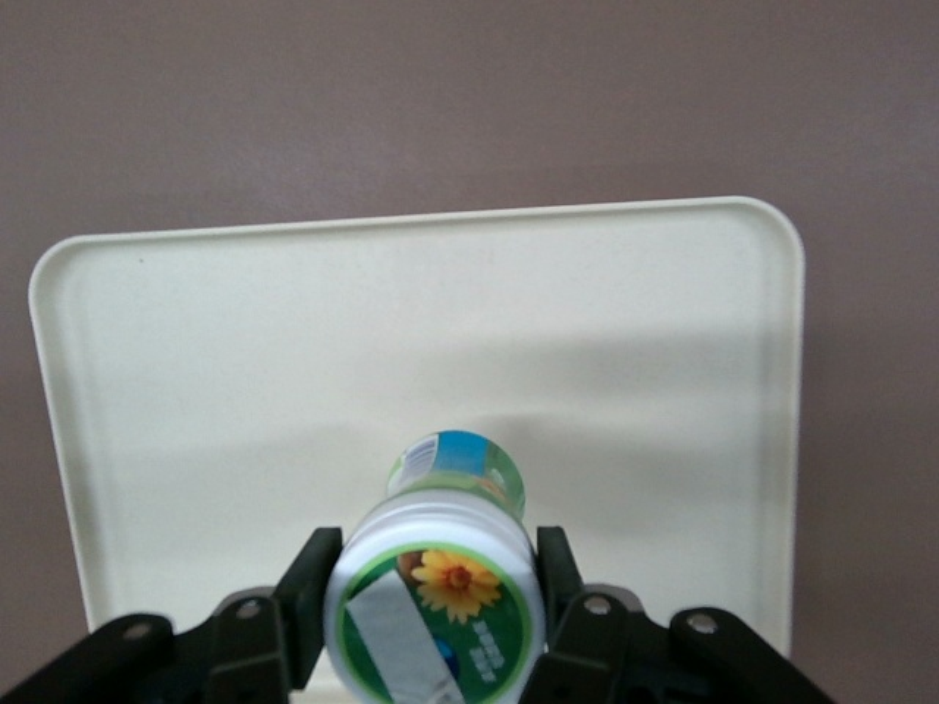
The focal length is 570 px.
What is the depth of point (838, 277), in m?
0.280
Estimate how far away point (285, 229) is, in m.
0.280
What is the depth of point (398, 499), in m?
0.144
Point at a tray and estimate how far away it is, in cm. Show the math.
Pixel: (242, 377)
Edge pixels: (49, 400), (796, 425)
Apparent span = sqrt((796 - 49)^2 + (425 - 400)^2) = 747 px
Actual span: about 38.9 cm
Distance from the camera = focal length * actual span / apparent span = 570 * 38.9 / 747 = 29.7 cm
